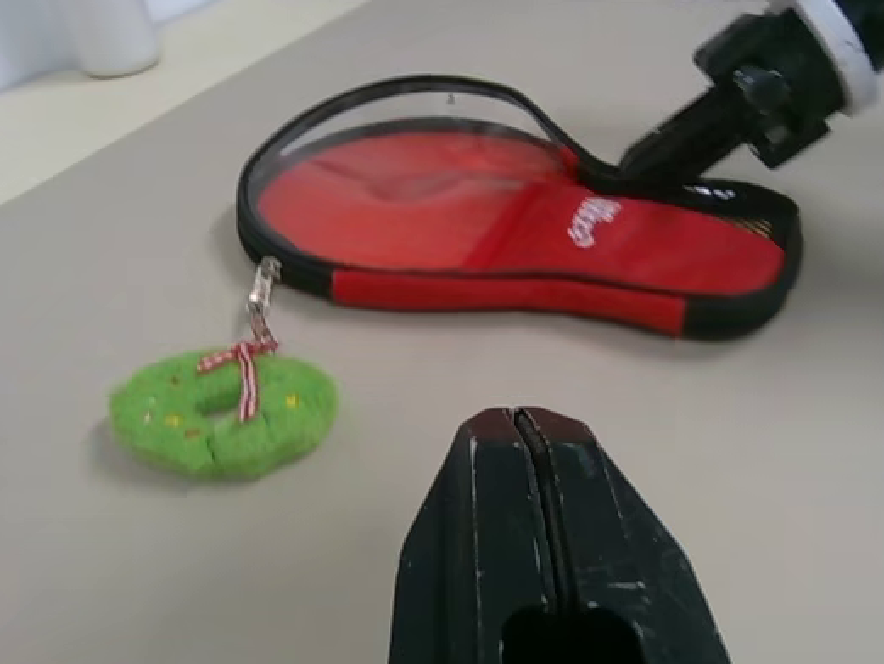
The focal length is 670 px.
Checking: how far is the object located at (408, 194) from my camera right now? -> Approx. 13.0 inches
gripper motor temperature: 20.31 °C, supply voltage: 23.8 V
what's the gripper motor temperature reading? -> the gripper motor is at 20.31 °C.
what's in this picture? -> a red and black zippered case with a clear window and a fuzzy green ring hanging off its zipper lies on a light gray surface, with a dark gripper in front and another black robotic-looking part touching the case.
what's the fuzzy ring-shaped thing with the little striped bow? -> it's a green plush charm that looks like a wreath or donut.
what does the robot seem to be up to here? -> probably opening or closing a zippered case
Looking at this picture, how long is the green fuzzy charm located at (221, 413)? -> Approx. 3.1 inches
